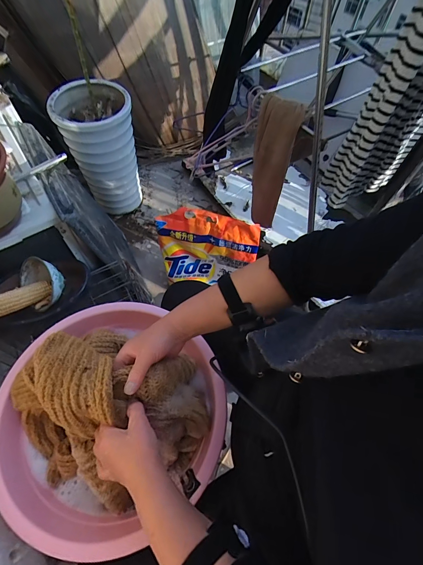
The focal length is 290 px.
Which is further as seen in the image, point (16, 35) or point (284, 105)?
point (16, 35)

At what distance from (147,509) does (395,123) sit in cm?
76.3

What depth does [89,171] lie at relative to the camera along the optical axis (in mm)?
1138

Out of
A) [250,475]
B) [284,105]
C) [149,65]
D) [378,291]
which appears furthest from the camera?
[149,65]

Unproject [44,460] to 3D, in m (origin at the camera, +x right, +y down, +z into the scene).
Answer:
(-0.269, 0.286, 0.470)

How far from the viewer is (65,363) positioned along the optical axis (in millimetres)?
397

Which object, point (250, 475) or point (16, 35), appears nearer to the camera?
point (250, 475)

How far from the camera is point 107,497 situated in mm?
421

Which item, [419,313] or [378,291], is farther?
[378,291]

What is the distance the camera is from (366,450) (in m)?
0.21

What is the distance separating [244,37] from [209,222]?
48.1 centimetres

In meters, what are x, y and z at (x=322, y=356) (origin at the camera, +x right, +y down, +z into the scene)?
(0.091, 0.061, 0.241)

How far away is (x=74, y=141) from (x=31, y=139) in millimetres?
292

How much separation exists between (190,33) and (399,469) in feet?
5.28

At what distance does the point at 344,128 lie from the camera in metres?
1.41

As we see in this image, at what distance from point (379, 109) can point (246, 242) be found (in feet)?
1.45

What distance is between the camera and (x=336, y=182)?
721 mm

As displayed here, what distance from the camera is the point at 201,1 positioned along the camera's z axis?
1.46 m

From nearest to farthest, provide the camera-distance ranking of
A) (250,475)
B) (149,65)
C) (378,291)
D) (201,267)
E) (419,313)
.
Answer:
(419,313) → (378,291) → (250,475) → (201,267) → (149,65)

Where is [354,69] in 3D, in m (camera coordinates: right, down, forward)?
(0.495, -0.736, 1.010)

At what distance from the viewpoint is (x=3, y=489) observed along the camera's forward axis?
0.40m

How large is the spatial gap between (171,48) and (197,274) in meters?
0.97

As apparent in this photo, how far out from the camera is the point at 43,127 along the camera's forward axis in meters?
1.32
